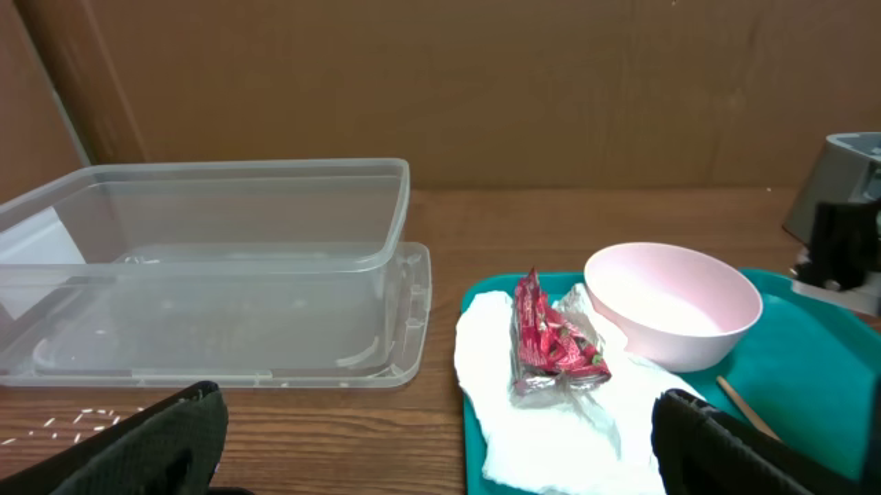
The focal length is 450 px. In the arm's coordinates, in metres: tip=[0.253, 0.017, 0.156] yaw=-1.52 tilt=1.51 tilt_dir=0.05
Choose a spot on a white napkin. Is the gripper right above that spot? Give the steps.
White napkin: at (555, 453)
Going straight down, the gripper lands: below the image
Gap right in the image ≈ 0.063 m
Gap up in the image ≈ 0.094 m
Image right, in the arm's axes = (cos(yaw), sin(yaw)) = (cos(-1.52), sin(-1.52)) = (0.051, -0.999)
Image up, in the arm's axes = (-sin(yaw), cos(yaw)) = (0.999, 0.051)
Move = gap right × image right + gap up × image up = 0.063 × (0.051, -0.999) + 0.094 × (0.999, 0.051) = (0.097, -0.058) m
Goal = tip + move = (0.253, 0.017) + (0.097, -0.058) = (0.350, -0.041) m
Distance to move = √(0.097² + (-0.058)²) = 0.113 m
Lined up (within 0.02 m)? 0.113 ≥ 0.02, so no
